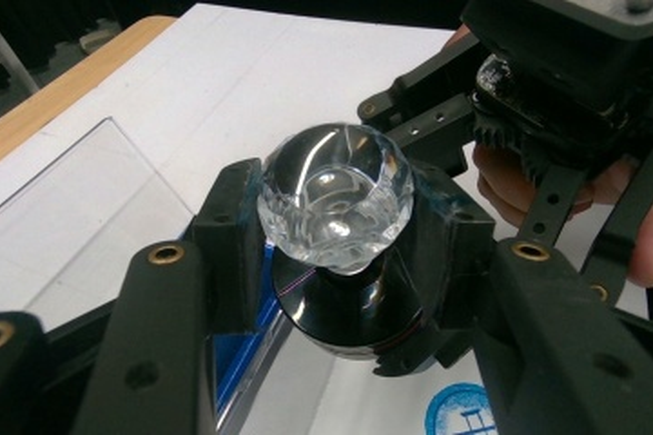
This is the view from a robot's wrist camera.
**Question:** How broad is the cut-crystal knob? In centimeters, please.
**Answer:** 3.6cm

